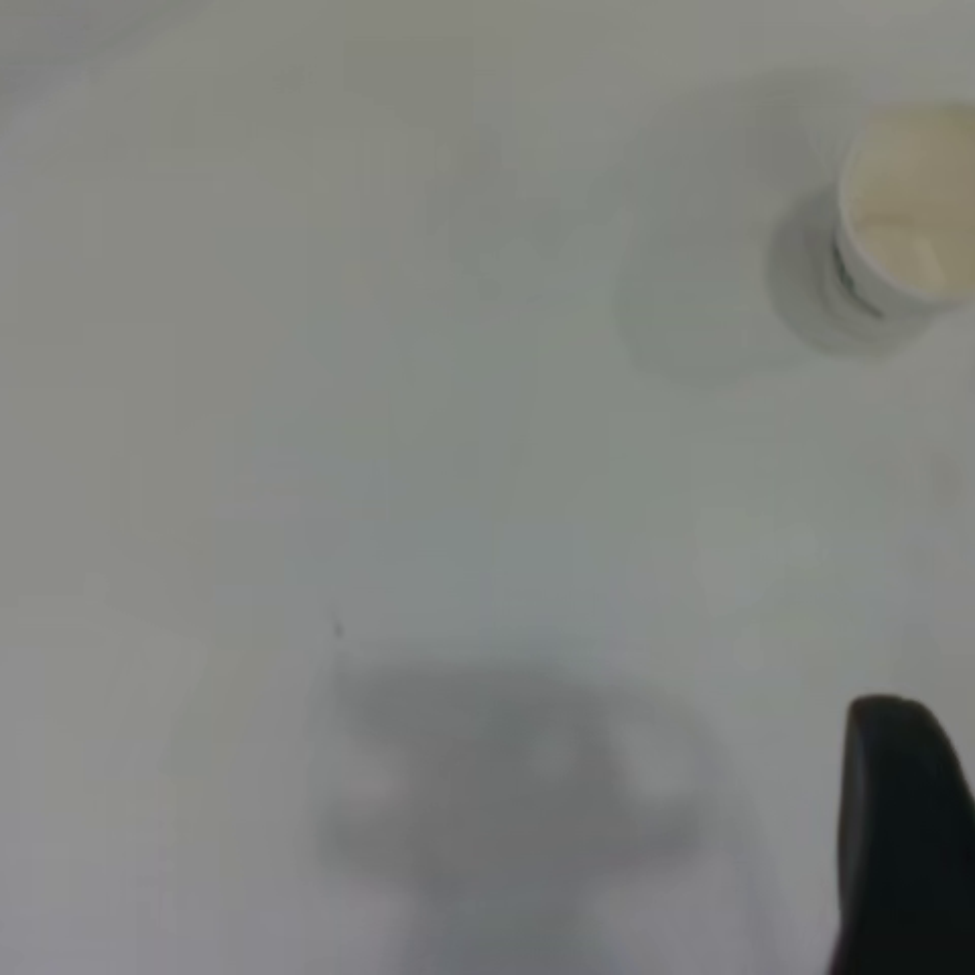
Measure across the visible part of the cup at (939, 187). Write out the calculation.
True size ~ 8.8 cm
Edge pixels: (939, 102), (939, 313)
Apparent size = 313 - 102 = 211 px
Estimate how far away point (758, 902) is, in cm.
58.5
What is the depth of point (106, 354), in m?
0.620
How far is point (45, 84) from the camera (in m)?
0.640
